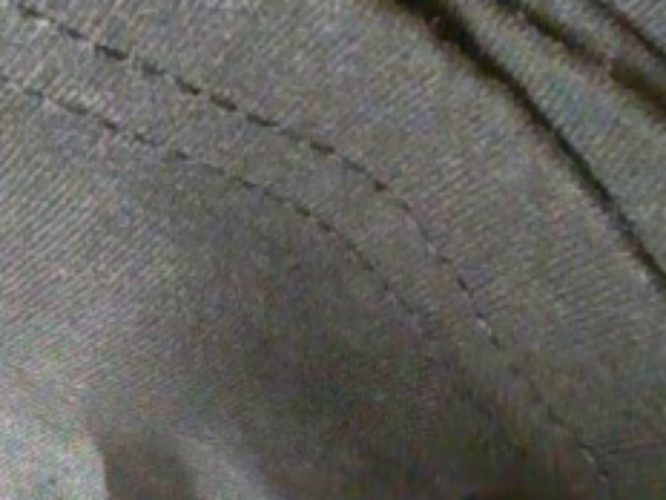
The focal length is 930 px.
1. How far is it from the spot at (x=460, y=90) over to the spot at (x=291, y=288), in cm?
That's roughly 2.4 centimetres.
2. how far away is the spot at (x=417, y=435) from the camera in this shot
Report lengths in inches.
The camera is 3.5 inches from the spot at (x=417, y=435).
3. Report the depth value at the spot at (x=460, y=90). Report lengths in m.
Depth: 0.073 metres.
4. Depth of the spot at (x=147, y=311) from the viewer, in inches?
About 3.5 inches.
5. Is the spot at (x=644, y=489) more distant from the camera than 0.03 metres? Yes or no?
Yes.
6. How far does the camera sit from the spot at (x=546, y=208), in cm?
Around 7.4 centimetres.
